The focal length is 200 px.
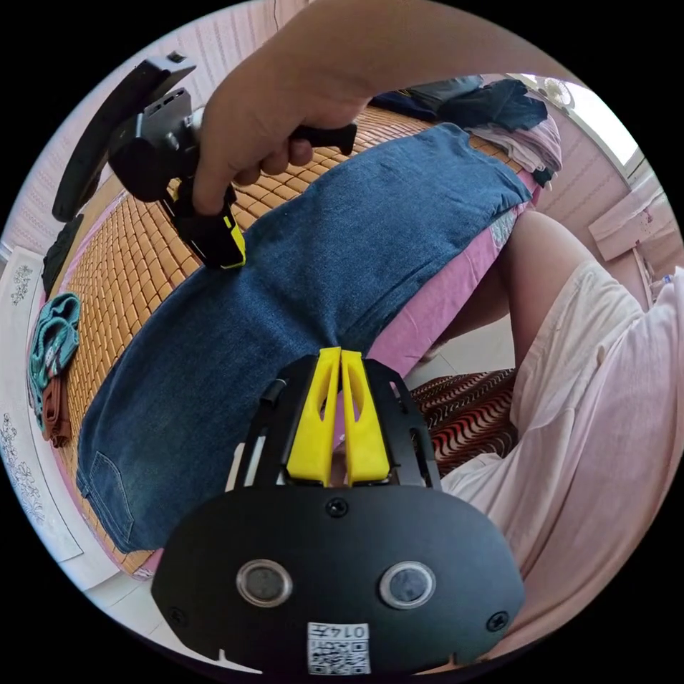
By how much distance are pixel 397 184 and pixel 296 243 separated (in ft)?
0.600

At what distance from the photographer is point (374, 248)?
0.208m

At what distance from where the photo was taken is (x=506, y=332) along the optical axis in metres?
0.854

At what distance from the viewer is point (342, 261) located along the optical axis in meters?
0.199

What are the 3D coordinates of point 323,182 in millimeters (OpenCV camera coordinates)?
(-26, -216, 225)

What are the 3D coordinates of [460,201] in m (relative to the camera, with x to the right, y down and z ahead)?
(0.184, -0.223, 0.240)

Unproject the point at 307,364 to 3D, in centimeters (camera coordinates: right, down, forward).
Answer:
(-1.8, 1.2, 10.5)

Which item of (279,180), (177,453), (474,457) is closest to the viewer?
(177,453)

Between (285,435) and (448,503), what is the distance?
60 mm

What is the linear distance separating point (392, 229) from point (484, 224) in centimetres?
17.4

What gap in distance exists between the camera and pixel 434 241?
218 mm

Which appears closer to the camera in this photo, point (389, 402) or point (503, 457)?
point (389, 402)

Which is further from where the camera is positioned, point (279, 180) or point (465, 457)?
point (279, 180)

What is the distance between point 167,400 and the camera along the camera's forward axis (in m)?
0.167

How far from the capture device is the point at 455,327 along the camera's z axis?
543mm

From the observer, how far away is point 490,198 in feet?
0.826

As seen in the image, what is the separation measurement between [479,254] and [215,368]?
14.79 inches

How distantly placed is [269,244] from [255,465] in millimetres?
218

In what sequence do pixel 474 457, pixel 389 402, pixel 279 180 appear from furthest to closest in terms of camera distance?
pixel 279 180
pixel 474 457
pixel 389 402

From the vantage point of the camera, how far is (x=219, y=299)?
185mm

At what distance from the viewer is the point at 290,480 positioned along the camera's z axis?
2.31 inches

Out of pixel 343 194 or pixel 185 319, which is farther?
pixel 343 194
